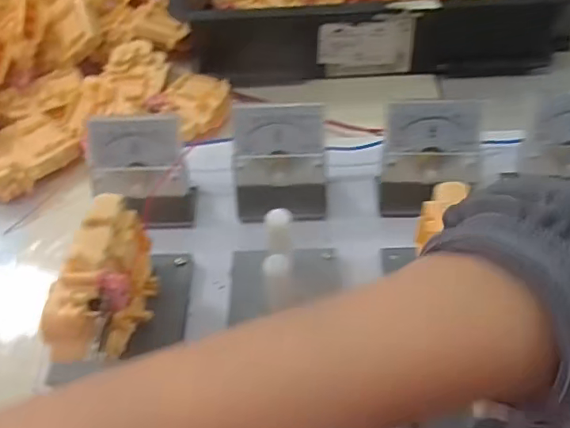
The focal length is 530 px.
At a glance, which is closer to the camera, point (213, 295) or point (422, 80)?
point (213, 295)

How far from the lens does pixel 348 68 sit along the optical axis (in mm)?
580

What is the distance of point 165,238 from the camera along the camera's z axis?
1.235ft

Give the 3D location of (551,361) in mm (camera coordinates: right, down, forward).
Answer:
(79, 43, 157)

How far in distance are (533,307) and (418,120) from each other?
0.692ft

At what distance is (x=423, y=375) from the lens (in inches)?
6.46

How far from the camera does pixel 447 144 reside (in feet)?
1.158

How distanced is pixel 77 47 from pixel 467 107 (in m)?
0.421

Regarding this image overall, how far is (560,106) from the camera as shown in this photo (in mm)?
346

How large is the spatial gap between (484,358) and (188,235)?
258 mm

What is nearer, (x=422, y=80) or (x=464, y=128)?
(x=464, y=128)

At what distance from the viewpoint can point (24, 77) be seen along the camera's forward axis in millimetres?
566

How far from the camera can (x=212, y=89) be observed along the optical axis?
1.798 feet

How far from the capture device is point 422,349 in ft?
0.545

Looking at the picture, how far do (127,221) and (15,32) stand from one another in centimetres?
37.6

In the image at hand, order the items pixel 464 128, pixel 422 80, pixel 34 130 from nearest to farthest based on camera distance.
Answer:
pixel 464 128
pixel 34 130
pixel 422 80

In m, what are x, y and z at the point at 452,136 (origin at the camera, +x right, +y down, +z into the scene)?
(0.111, -0.051, 0.352)

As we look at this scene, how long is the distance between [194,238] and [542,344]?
0.266 metres

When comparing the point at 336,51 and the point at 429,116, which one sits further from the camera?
the point at 336,51

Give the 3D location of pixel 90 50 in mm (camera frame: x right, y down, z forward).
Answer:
(-212, -179, 580)

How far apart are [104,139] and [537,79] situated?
461 mm

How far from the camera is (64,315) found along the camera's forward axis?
0.827ft

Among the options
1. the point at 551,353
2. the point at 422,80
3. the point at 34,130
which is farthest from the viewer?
the point at 422,80
